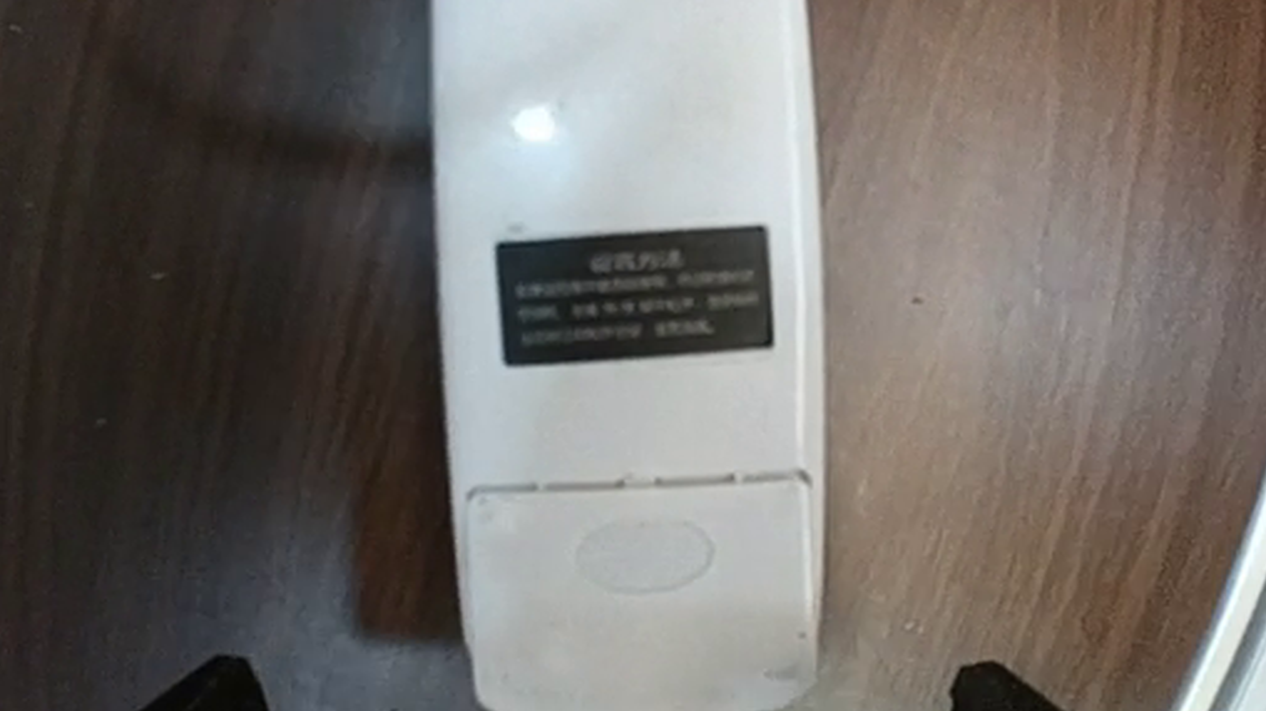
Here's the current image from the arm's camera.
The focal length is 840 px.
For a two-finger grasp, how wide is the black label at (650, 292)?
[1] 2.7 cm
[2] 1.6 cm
[2] 1.6 cm

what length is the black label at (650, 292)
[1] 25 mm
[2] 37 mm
[2] 37 mm

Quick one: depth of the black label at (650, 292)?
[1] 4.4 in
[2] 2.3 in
[1] 4.4 in

